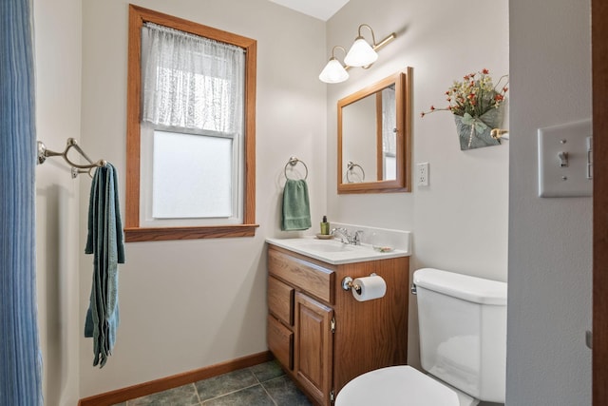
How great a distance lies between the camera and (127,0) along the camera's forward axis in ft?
5.64

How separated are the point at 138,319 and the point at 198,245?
53 centimetres

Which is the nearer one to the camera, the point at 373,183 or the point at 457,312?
the point at 457,312

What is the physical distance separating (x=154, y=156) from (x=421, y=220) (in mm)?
1597

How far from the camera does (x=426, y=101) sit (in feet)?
5.13

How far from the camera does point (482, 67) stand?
51.1 inches

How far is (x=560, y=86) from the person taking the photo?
0.43m

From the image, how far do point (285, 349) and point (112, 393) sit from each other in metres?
0.99

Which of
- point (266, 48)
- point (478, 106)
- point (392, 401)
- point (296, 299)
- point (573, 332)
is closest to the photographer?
point (573, 332)

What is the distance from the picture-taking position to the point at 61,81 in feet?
3.71

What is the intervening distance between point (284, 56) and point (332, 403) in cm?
220

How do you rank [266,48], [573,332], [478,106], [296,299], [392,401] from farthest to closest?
[266,48] > [296,299] > [478,106] > [392,401] > [573,332]

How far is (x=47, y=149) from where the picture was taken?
2.97 feet

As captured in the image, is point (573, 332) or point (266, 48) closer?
point (573, 332)

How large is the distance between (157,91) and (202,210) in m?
0.77

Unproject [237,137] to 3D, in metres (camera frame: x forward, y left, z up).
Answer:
(2.05, 0.46, 0.45)

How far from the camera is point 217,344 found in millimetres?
1949

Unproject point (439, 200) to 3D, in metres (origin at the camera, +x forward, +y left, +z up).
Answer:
(1.48, -0.68, 0.01)

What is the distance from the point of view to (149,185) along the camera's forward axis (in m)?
1.79

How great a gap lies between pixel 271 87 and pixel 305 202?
0.86 metres

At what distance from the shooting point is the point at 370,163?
1926mm

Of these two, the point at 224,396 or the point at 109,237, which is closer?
the point at 109,237

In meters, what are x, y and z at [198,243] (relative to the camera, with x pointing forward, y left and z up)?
(1.89, 0.68, -0.26)
